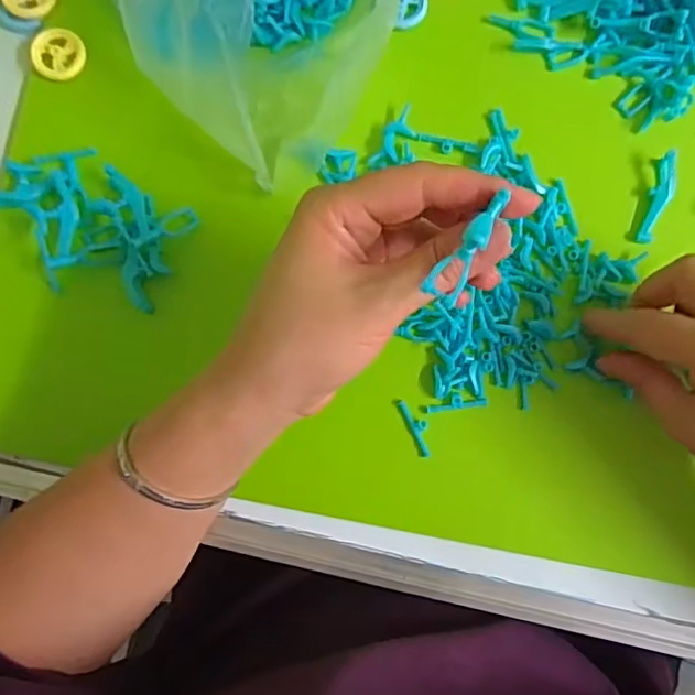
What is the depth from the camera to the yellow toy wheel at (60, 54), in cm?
34.9
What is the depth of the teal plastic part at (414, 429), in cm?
34.2
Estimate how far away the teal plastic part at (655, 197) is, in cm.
34.9
